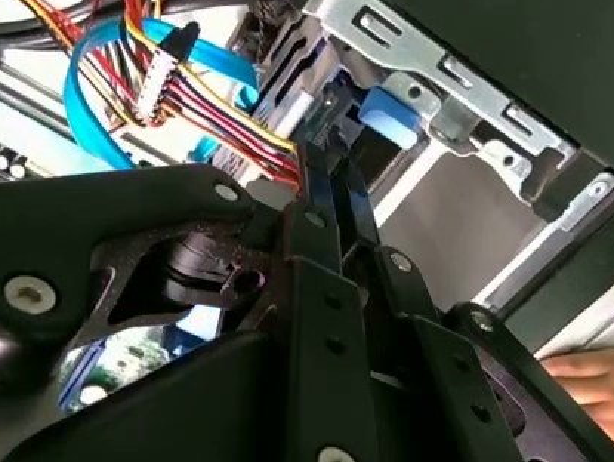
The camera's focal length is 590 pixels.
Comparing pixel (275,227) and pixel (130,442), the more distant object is pixel (275,227).
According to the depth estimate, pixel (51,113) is 29.9cm from the camera.
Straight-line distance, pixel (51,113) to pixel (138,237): 24.1cm.
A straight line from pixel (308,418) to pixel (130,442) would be 2.0cm long.
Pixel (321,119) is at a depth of 16.6cm.
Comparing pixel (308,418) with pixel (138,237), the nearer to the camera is pixel (308,418).
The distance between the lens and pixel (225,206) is 11.0cm.
